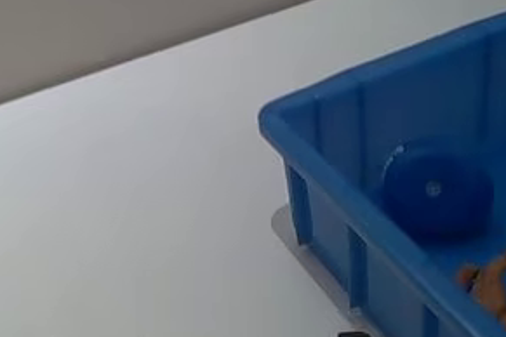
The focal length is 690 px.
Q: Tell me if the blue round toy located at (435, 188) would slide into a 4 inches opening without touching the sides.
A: Yes
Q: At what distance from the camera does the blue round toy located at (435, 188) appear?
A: 11.7 inches
